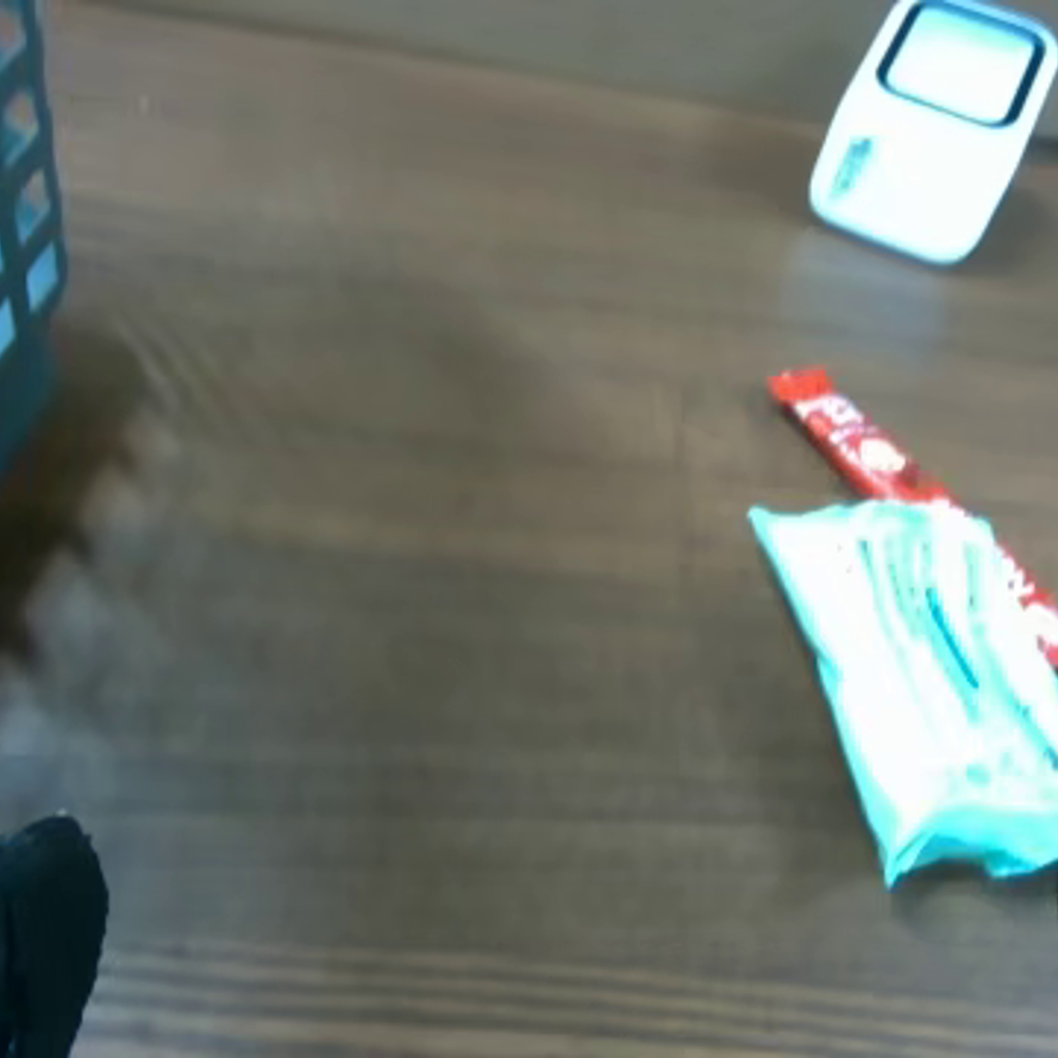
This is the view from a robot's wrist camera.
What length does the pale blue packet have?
4.5 inches.
